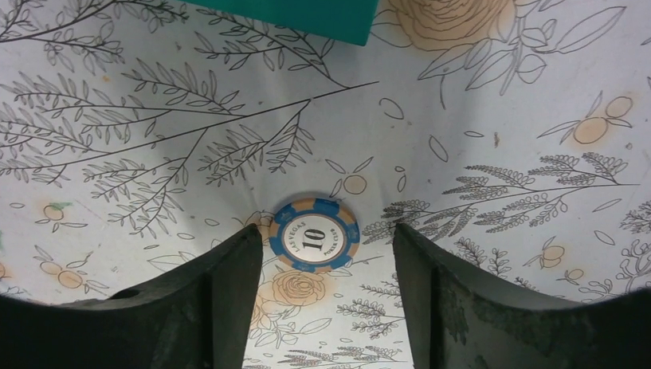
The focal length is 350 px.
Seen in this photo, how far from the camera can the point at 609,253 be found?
0.509 ft

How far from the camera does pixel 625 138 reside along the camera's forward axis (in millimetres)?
126

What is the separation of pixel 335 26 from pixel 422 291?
8.0 cm

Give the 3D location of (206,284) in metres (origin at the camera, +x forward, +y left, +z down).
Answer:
(0.084, 0.029, 0.025)

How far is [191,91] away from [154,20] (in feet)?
0.078

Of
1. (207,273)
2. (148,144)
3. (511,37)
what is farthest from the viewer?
(148,144)

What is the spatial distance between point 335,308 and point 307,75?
4.66 inches

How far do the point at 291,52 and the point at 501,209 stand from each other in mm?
106

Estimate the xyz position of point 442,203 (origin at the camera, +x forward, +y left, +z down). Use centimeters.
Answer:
(14.3, -4.9, 0.8)

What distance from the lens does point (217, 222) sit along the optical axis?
151 millimetres

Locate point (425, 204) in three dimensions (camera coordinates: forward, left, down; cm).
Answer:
(14.4, -4.2, 0.8)

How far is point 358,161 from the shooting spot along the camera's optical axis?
0.134 m

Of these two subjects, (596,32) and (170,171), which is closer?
(596,32)

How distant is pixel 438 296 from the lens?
84mm

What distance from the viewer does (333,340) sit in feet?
0.630

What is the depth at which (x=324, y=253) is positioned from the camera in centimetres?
15.5

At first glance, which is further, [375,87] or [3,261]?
[3,261]

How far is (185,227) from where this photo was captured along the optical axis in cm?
15.3

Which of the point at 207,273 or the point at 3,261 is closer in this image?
the point at 207,273

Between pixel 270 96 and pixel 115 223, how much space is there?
9.4 cm

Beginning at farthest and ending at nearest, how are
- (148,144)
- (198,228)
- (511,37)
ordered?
(198,228)
(148,144)
(511,37)

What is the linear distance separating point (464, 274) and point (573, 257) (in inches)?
4.16

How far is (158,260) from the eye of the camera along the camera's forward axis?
6.43 inches
